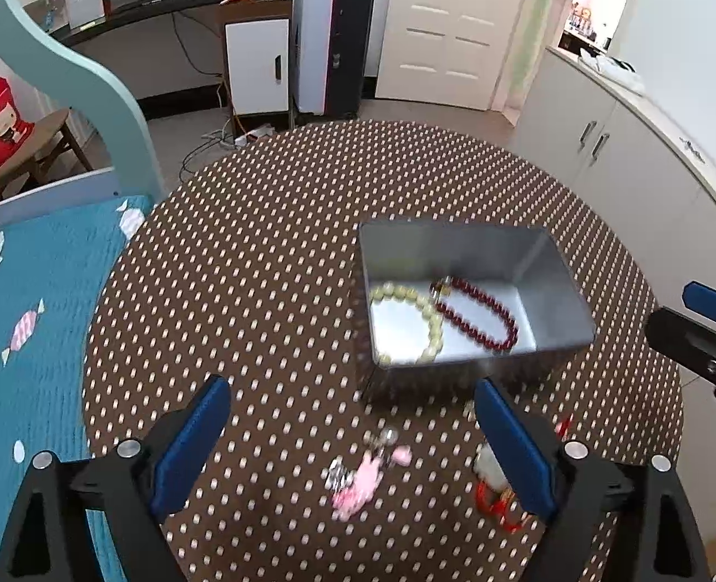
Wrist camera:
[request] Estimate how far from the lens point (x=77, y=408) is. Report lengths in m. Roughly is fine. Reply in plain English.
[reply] The depth of point (x=77, y=408) is 0.40 m.
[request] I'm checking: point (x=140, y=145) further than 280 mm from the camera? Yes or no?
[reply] Yes.
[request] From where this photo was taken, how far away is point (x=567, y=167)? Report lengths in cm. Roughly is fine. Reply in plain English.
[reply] Point (x=567, y=167) is at a depth of 98 cm.
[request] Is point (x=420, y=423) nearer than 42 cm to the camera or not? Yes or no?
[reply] Yes.
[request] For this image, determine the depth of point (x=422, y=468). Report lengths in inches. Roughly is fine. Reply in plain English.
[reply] The estimated depth of point (x=422, y=468) from the camera is 7 in.
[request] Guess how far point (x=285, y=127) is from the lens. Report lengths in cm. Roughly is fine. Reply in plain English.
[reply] From where the picture was taken, point (x=285, y=127) is about 156 cm away.
